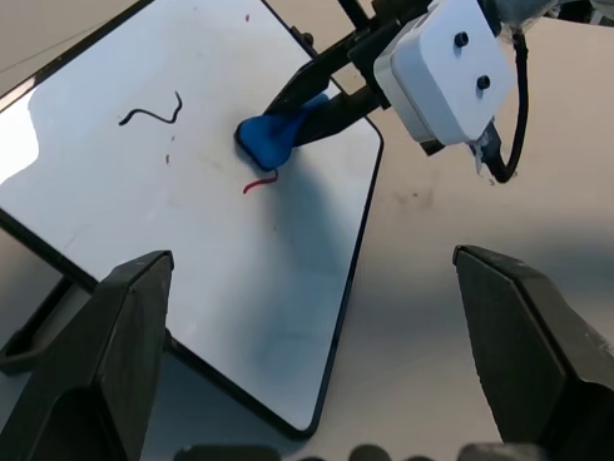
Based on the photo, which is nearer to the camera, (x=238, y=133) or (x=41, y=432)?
(x=41, y=432)

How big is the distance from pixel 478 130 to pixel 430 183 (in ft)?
0.675

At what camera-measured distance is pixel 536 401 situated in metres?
0.082

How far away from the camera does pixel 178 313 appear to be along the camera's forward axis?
0.673 ft

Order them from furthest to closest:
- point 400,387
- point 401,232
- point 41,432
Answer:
1. point 401,232
2. point 400,387
3. point 41,432

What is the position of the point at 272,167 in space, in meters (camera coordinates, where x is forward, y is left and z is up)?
(0.297, 0.021, 0.038)

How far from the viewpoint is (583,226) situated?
15.01 inches

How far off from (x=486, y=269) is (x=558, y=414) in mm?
34

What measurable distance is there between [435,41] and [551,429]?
14.7 centimetres

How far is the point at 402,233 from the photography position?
1.152 ft

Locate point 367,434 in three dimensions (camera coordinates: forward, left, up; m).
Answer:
(0.234, -0.029, -0.098)

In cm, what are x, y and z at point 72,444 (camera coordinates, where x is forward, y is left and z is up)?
(7.3, 3.7, -3.3)

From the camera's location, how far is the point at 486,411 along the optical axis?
253mm

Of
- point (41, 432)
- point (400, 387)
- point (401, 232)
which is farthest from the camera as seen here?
point (401, 232)

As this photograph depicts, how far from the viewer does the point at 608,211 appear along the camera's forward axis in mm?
398

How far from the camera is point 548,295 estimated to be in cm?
9.1

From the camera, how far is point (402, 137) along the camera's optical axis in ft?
1.482

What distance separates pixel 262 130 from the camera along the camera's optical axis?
29.4cm

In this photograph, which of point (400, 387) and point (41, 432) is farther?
point (400, 387)

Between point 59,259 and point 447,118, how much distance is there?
15.7 centimetres

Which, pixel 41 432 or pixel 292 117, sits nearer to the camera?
pixel 41 432

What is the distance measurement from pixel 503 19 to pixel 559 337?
0.218 metres

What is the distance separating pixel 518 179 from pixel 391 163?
105 millimetres
